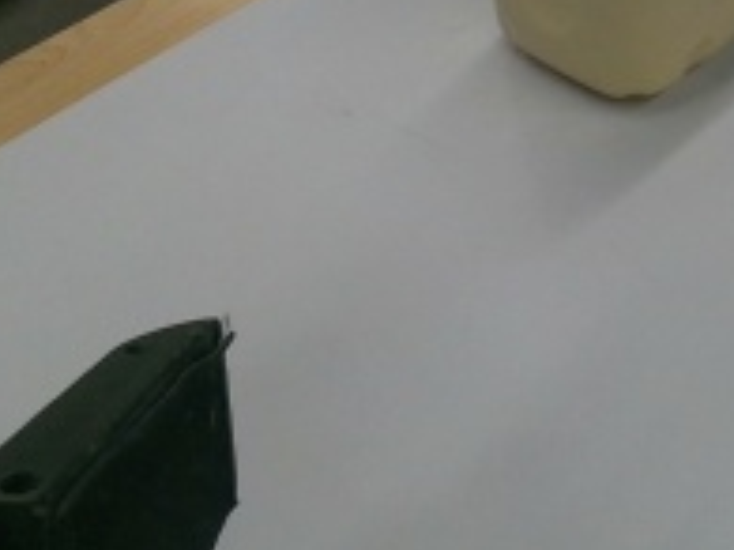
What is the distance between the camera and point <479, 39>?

34 centimetres

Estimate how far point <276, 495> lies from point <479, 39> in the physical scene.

20 centimetres

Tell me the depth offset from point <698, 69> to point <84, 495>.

-23 centimetres

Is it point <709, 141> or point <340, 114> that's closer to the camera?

point <709, 141>

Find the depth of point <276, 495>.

23 centimetres

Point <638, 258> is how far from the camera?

25 centimetres

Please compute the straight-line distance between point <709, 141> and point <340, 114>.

14 centimetres

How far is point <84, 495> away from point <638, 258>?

21 centimetres

